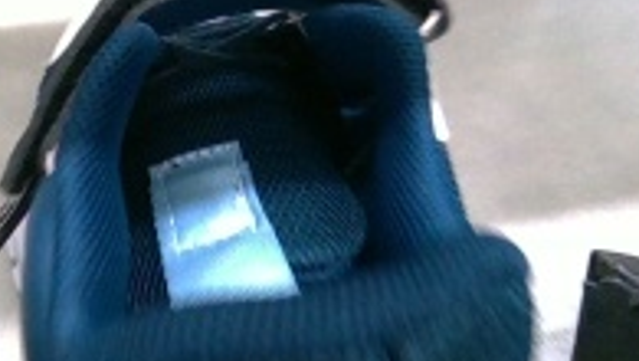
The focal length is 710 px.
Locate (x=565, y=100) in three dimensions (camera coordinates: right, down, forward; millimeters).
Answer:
(89, -29, 280)

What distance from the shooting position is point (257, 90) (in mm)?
128

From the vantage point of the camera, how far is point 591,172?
25.5 centimetres

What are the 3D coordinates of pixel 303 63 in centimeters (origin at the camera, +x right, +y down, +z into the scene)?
(-0.3, -2.1, 13.1)

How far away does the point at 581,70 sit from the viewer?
0.966ft

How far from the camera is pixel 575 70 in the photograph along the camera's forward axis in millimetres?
294

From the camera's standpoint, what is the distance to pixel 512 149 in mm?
256

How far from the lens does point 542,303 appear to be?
0.211 m

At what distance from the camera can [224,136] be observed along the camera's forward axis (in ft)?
0.396

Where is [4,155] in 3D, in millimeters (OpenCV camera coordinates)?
(-97, -8, 211)

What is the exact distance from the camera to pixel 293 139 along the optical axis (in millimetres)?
122

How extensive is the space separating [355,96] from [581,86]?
7.31 inches

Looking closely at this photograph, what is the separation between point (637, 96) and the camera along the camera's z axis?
28.9cm
